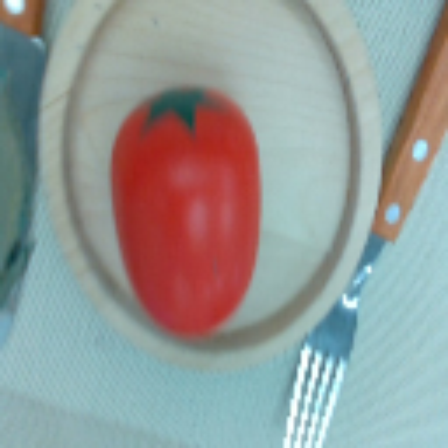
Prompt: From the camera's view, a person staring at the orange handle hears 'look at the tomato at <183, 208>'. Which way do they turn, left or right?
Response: left

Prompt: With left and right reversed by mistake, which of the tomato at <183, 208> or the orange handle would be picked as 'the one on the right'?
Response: the tomato

